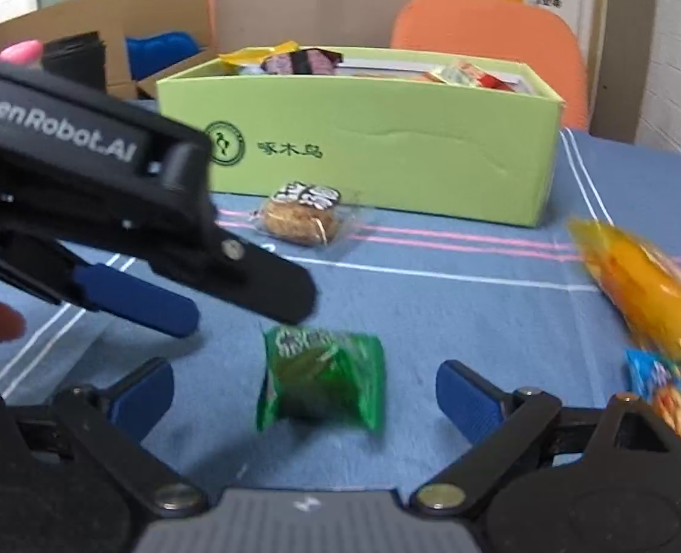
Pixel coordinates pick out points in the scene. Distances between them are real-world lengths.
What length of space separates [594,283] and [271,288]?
0.686 feet

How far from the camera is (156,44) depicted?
811 millimetres

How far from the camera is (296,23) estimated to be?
0.808m

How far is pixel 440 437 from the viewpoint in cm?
16.5

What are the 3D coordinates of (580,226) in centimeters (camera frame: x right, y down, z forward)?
(13.8, -2.7, 23.3)

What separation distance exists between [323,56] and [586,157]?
11.18 inches

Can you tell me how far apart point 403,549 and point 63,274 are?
0.160 meters

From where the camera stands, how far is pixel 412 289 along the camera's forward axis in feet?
0.786

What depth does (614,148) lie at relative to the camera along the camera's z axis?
44.2 cm

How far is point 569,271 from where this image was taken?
250 millimetres

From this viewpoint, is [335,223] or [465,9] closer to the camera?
[335,223]

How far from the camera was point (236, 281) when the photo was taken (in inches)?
4.51

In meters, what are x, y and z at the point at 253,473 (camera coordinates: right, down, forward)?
(-0.030, 0.072, 0.151)

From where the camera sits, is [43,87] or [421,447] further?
[421,447]

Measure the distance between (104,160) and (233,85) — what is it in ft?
0.790

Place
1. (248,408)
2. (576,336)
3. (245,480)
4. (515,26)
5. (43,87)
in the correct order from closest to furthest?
(43,87)
(245,480)
(248,408)
(576,336)
(515,26)

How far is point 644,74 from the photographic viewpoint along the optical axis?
862mm

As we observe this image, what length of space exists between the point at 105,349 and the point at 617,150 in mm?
528

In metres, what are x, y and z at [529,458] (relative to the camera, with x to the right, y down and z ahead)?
(0.036, 0.034, 0.074)

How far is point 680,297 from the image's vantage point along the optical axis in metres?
0.169

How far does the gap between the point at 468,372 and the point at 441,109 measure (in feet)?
0.619

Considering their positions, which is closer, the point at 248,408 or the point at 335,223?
the point at 248,408

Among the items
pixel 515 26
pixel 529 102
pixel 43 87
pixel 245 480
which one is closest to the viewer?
pixel 43 87
